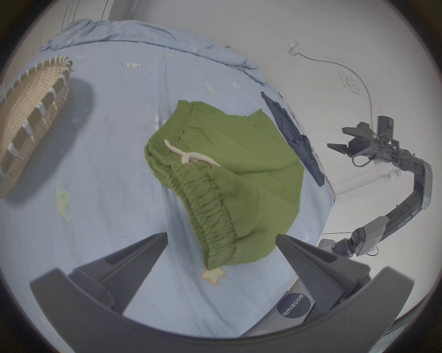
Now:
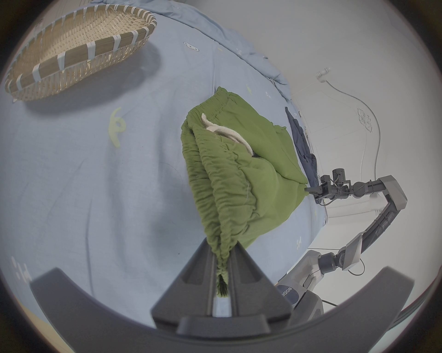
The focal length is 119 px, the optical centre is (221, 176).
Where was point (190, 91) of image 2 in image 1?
[127, 123]
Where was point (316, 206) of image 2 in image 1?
[321, 188]
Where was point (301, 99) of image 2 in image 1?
[278, 79]
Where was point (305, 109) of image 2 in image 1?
[285, 88]
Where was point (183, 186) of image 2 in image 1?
[136, 243]
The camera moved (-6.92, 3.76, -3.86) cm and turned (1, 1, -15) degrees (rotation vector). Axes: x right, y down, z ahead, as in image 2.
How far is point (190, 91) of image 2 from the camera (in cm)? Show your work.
In image 1: (127, 123)
Lens distortion: too large to triangulate
Depth ≈ 18.7 cm
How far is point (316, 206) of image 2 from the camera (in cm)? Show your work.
In image 1: (321, 188)
Lens distortion: too large to triangulate
Depth ≈ 57.4 cm
